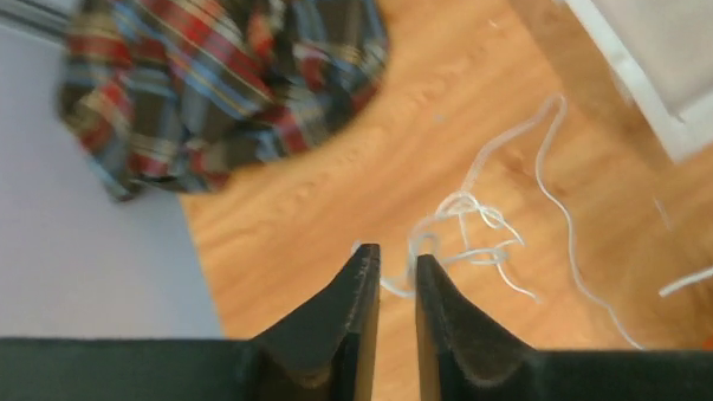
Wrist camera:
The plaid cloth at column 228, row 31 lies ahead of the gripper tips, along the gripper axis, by 31cm.
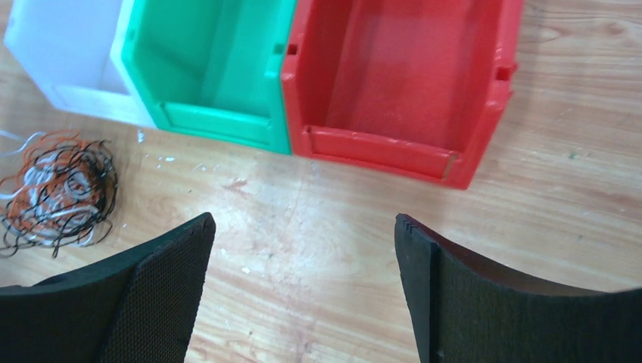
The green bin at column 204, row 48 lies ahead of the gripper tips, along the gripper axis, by 19cm.
